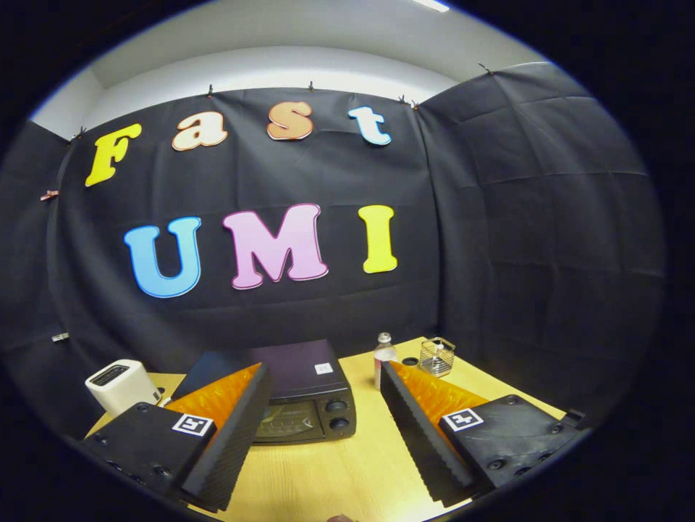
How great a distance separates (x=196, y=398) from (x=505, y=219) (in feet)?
3.76

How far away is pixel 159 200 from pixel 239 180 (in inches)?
13.87

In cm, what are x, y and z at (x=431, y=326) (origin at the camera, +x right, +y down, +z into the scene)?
(45.5, 39.0, 116.1)

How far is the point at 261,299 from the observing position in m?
0.85

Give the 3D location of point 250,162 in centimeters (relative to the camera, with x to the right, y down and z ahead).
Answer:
(-38.6, -47.3, 84.6)

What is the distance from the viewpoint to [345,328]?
96.6cm

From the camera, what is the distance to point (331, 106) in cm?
100.0

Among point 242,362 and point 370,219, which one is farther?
point 370,219

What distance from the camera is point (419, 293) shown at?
3.678 ft

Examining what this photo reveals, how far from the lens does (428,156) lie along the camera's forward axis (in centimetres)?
120.8

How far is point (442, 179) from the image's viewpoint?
1.15 metres

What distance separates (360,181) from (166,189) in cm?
84.9

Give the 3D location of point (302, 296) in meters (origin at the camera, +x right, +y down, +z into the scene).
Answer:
(-0.173, 0.158, 0.908)

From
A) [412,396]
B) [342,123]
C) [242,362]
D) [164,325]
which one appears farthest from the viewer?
[342,123]

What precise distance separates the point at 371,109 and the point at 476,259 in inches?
42.83

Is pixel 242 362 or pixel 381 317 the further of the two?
pixel 381 317

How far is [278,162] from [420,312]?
3.388 feet

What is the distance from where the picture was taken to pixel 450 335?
3.769 feet

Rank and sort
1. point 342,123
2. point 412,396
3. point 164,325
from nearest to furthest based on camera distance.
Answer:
point 412,396, point 164,325, point 342,123

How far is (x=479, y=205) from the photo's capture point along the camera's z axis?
1.00m

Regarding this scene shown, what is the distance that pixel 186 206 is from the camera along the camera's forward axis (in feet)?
2.46

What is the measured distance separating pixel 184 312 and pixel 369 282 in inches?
30.63
